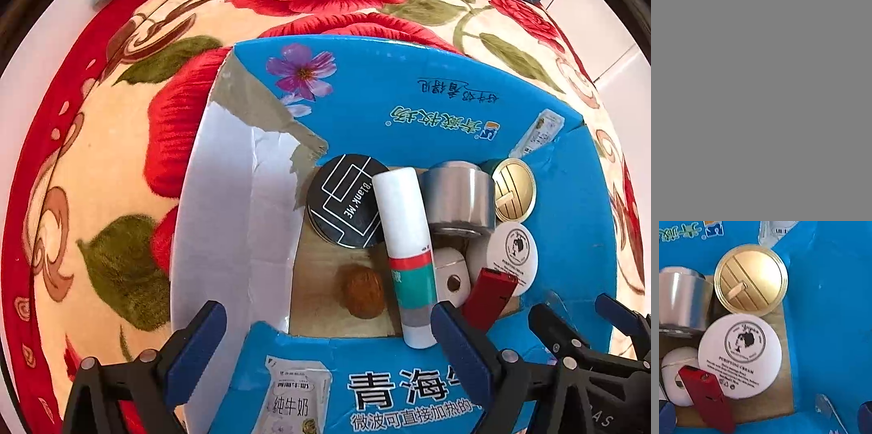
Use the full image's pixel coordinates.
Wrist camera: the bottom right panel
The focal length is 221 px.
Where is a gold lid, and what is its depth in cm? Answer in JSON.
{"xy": [752, 282], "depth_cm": 17.9}
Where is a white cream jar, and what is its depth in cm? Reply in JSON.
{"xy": [740, 355], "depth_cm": 16.7}
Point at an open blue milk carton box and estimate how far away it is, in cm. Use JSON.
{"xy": [853, 318], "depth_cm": 14.2}
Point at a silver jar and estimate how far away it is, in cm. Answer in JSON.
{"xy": [674, 303], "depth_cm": 15.4}
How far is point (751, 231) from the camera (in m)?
0.182
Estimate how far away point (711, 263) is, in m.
0.210
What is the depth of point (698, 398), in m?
0.161
